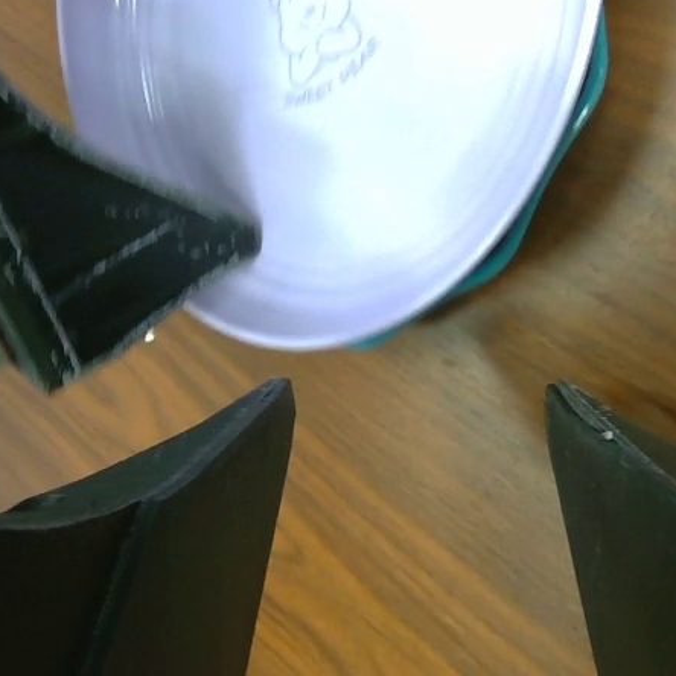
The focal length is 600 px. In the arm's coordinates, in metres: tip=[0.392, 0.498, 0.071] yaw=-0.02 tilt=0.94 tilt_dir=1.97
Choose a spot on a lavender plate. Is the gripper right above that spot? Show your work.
Lavender plate: at (364, 98)
Where the gripper would land: (493, 369)
Gap right in the picture ≈ -0.033 m
Gap up in the picture ≈ 0.085 m
Picture right, in the arm's axes = (cos(yaw), sin(yaw)) = (cos(-0.02), sin(-0.02)) = (1.000, -0.020)
Picture up, in the arm's axes = (-sin(yaw), cos(yaw)) = (0.020, 1.000)
Move = gap right × picture right + gap up × picture up = -0.033 × (1.000, -0.020) + 0.085 × (0.020, 1.000) = (-0.031, 0.086) m
Target = tip + move = (0.392, 0.498) + (-0.031, 0.086) = (0.361, 0.584) m
Length of the move = √((-0.031)² + 0.086²) = 0.091 m
Lined up (within 0.02 m)? 0.091 ≥ 0.02, so no
